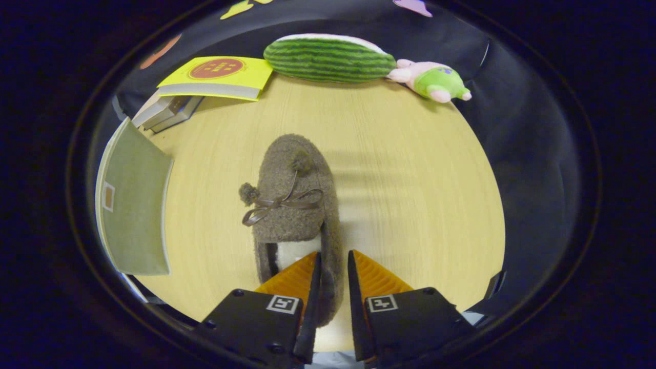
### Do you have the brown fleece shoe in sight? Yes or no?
Yes

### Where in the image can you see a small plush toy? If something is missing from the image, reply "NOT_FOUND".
(433, 79)

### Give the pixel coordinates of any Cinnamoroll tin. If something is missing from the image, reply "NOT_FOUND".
NOT_FOUND

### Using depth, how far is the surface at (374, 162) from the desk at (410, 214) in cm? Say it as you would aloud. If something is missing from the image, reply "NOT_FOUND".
Ten centimetres

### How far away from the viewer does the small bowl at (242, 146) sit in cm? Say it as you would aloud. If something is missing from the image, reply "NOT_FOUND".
NOT_FOUND

